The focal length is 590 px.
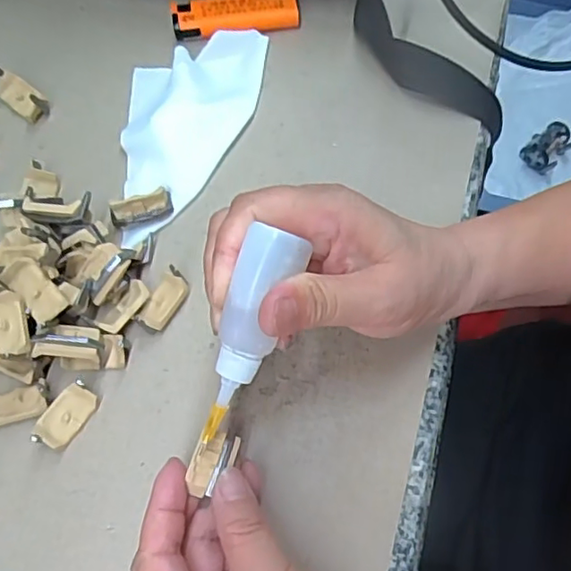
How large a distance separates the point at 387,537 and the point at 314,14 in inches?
13.07

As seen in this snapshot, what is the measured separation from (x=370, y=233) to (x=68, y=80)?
0.255 meters

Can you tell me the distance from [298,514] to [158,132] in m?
0.229

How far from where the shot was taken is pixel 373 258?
0.242 meters

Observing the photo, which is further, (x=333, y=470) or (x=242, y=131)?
(x=242, y=131)

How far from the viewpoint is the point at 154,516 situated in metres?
0.226

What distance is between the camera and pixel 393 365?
0.992 ft

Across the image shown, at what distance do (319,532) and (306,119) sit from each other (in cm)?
24.4

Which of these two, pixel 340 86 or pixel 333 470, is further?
pixel 340 86

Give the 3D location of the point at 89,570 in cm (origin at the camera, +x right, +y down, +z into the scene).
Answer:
(-9.1, 13.3, 26.2)

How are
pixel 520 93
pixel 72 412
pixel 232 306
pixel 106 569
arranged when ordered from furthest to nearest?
pixel 520 93 > pixel 72 412 > pixel 106 569 > pixel 232 306

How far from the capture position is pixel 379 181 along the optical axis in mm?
361

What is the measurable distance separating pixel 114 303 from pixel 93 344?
0.031 metres

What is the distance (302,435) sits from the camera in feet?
0.944

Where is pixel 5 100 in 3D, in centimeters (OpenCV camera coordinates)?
(-17.1, -11.1, 38.6)

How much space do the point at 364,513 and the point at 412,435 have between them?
0.149ft

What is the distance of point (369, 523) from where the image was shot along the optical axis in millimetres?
267

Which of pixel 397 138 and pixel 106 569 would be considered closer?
pixel 106 569

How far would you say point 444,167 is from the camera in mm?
362

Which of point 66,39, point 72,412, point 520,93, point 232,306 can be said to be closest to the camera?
point 232,306

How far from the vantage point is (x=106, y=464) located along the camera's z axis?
285 millimetres

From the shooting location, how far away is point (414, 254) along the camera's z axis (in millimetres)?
243

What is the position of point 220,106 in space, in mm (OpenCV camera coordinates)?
(-38, -103, 368)
